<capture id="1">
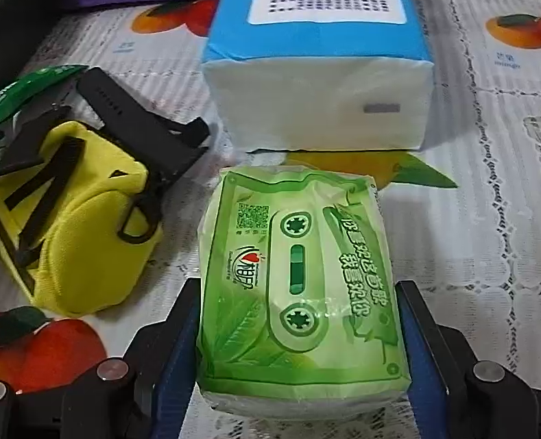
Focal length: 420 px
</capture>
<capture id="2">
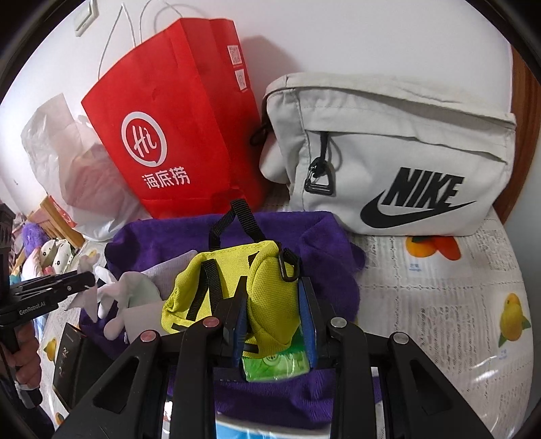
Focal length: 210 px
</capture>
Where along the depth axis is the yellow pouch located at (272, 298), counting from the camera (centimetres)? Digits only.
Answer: 9.9
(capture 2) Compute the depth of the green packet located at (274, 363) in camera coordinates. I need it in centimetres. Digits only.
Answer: 14.1
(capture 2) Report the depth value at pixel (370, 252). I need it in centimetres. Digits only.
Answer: 22.2
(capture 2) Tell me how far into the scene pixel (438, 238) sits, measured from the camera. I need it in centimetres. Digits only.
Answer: 20.6
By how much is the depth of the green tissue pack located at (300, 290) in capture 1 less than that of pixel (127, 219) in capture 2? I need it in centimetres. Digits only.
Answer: 22.2
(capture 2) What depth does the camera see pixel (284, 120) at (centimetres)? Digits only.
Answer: 19.2
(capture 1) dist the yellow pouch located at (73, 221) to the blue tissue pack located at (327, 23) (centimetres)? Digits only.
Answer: 12.1
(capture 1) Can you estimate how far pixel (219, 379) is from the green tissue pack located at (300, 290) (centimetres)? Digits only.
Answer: 3.1
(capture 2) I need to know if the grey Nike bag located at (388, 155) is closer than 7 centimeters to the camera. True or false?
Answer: false
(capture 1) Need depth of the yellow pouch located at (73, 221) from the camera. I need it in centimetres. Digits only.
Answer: 14.0
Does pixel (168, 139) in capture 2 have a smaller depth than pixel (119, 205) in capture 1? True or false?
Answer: false
